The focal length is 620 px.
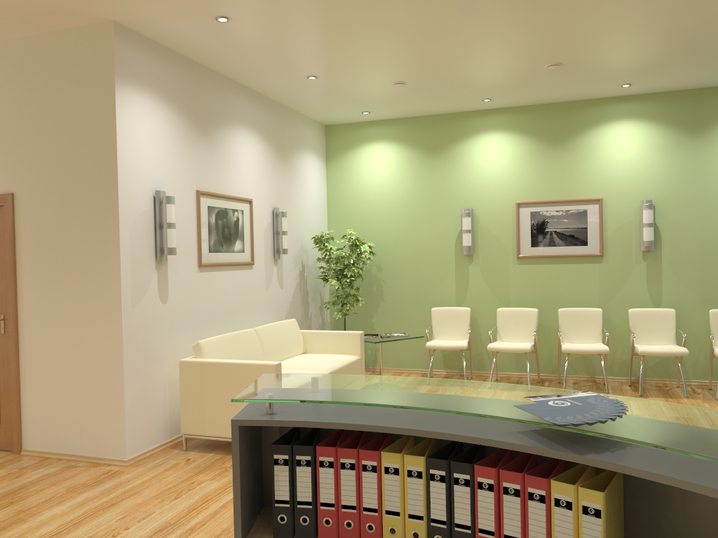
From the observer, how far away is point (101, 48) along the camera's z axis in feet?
15.3

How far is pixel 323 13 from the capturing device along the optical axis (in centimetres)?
460

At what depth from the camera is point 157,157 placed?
5096 millimetres

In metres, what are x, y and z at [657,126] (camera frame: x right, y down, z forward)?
(3.42, -1.63, 7.12)

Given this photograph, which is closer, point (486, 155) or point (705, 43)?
point (705, 43)

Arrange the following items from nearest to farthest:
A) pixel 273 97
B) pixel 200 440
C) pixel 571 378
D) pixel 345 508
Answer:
pixel 345 508, pixel 200 440, pixel 273 97, pixel 571 378

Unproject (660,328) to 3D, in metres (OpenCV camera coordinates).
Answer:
(3.39, 0.67, 6.99)

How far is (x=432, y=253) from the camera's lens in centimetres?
804

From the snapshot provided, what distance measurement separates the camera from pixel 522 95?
713 cm

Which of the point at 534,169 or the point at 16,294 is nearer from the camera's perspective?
the point at 16,294

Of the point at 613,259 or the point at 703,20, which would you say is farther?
the point at 613,259

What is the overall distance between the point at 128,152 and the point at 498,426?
13.1 feet

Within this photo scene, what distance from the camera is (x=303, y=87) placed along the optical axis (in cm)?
660

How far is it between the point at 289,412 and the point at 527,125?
21.5 ft

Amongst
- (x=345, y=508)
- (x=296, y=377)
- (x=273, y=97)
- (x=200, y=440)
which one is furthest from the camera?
(x=273, y=97)

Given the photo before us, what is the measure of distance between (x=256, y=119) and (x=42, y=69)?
2.28 m

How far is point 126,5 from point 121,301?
2130 millimetres

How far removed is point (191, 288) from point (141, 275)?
0.67 m

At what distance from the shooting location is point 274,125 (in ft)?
23.2

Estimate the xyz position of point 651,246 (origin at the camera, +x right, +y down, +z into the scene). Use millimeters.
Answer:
(3366, -254, 7149)

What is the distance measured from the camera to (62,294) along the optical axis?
192 inches

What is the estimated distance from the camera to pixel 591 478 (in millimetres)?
1607

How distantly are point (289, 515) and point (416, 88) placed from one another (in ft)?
18.5
